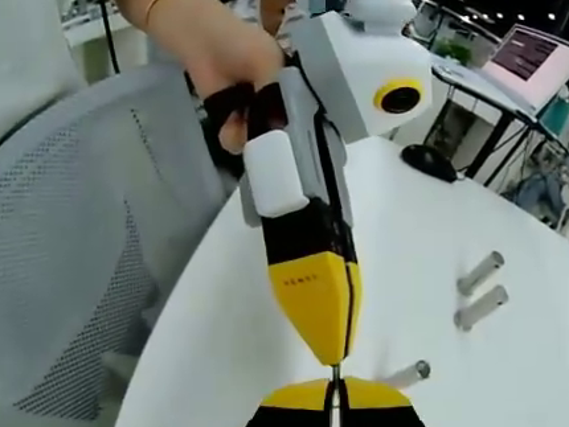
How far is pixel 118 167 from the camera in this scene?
7.91 inches

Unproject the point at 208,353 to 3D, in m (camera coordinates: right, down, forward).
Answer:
(-0.061, 0.102, 0.187)

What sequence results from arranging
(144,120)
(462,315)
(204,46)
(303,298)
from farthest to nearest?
(462,315) > (144,120) > (204,46) > (303,298)

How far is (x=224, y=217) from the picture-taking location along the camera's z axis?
286 mm

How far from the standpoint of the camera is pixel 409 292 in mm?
256

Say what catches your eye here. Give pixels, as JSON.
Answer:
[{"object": "thin cotter pin", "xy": [336, 372]}]

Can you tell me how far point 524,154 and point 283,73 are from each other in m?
2.27

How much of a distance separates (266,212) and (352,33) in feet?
0.31

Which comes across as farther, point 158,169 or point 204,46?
point 158,169

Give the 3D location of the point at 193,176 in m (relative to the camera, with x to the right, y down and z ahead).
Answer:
(-0.092, -0.039, 0.274)

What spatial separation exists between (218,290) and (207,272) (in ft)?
0.07

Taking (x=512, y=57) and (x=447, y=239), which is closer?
(x=447, y=239)

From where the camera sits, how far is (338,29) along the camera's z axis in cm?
11.5

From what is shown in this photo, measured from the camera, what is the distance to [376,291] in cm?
25.1

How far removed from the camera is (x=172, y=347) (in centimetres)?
18.5

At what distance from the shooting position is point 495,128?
617 mm

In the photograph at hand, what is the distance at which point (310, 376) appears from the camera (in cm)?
18.6

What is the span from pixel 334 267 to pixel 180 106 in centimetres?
21.7
